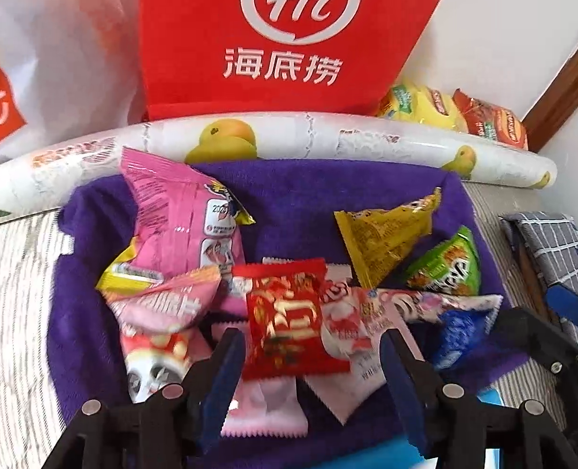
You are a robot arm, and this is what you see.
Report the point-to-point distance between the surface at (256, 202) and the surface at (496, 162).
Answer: About 29.7 centimetres, straight-line.
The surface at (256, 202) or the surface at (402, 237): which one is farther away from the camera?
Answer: The surface at (256, 202) is the more distant one.
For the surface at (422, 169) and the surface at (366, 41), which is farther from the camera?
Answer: It's the surface at (422, 169).
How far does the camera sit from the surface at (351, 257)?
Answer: The camera is 22.2 centimetres from the surface at (351, 257).
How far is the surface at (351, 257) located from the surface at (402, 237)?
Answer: Looks like 4.4 centimetres.
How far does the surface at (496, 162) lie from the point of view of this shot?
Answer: Approximately 29.0 centimetres.
